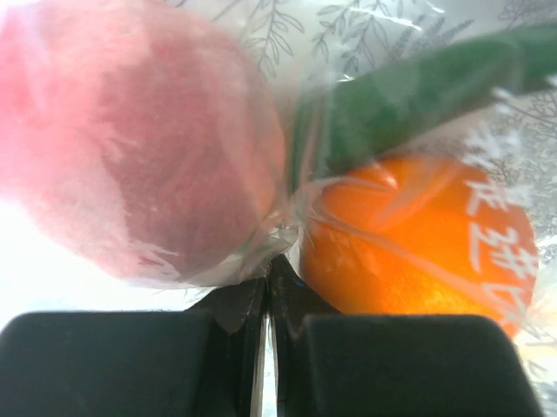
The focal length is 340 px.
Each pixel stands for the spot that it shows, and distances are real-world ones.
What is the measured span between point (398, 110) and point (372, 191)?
32mm

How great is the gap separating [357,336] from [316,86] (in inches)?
4.25

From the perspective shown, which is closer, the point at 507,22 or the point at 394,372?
the point at 394,372

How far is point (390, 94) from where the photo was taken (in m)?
0.120

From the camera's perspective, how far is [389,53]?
0.110m

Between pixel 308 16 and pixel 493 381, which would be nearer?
pixel 493 381

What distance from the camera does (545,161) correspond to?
0.127 m

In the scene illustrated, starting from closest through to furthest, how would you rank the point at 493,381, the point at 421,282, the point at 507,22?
the point at 493,381 → the point at 507,22 → the point at 421,282

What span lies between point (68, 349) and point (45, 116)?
0.096 m

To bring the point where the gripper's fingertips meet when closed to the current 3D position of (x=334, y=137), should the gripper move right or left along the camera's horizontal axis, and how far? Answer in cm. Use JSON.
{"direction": "right", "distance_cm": 2.6}

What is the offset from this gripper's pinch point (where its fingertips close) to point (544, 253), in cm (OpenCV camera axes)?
(13.1, 0.2, 1.1)

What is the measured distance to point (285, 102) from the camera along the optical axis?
13.0 cm

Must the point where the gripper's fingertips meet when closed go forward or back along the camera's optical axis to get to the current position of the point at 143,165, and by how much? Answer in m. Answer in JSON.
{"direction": "back", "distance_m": 0.044}

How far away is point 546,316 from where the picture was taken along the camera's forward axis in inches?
7.62

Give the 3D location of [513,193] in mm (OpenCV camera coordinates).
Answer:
(99, -8, 139)

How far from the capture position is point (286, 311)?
3.09 inches

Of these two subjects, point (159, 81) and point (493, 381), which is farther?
point (159, 81)

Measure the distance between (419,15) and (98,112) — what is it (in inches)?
3.97

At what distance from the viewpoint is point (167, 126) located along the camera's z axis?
0.104 metres

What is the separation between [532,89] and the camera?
110 millimetres

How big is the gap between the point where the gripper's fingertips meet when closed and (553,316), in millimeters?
174

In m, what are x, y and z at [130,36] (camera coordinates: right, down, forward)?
(-0.042, -0.053, 0.102)

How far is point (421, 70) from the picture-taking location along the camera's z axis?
11.2cm

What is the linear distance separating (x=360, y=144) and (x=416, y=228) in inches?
1.52

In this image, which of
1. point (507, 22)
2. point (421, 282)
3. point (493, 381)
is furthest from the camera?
point (421, 282)

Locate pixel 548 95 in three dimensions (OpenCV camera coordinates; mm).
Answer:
(91, -38, 111)

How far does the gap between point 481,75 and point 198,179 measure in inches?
3.82
